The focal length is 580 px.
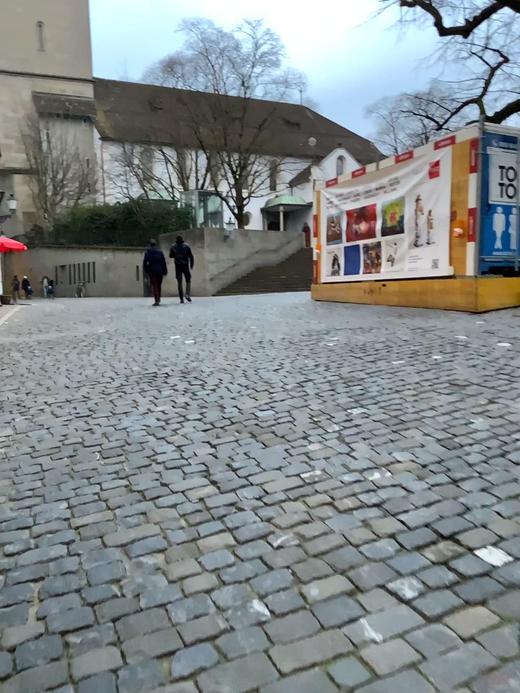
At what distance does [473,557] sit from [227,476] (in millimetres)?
1373

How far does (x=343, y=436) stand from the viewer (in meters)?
3.73

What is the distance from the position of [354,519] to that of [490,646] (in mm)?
894

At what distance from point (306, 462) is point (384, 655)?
1.57 metres

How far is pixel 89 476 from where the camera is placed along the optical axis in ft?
10.7

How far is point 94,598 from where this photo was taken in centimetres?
213

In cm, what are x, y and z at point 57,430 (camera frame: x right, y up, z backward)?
(-146, -66, -416)

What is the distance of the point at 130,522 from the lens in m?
2.69

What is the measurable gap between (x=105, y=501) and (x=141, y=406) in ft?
5.79

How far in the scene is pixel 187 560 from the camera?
236 centimetres

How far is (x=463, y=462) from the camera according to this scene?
320cm

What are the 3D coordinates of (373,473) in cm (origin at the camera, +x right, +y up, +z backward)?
(62, -73, -312)

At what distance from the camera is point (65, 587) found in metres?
2.20

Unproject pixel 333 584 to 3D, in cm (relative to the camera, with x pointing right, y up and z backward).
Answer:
(28, -93, -217)

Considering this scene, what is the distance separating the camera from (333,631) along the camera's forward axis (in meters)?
1.91

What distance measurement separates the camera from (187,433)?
3.98 metres

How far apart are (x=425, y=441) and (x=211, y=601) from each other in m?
1.92
